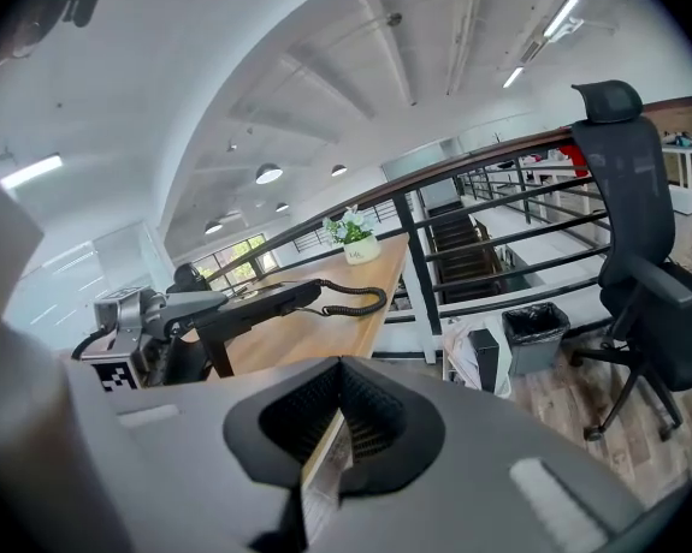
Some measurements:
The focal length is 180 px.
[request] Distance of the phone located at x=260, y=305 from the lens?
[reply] I'd say 0.241 meters.
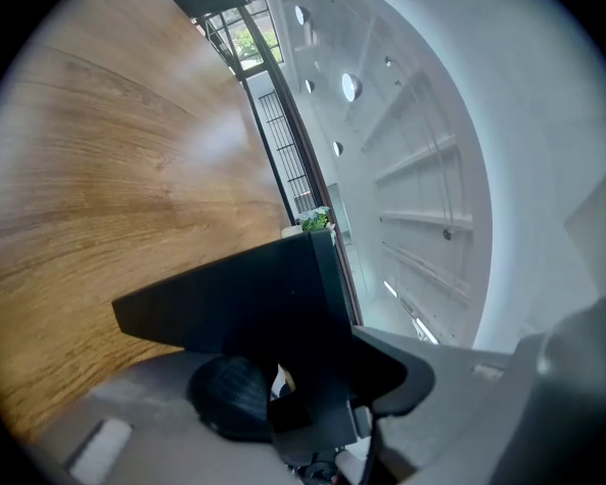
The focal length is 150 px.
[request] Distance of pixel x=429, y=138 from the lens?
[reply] I'd say 2.210 meters.
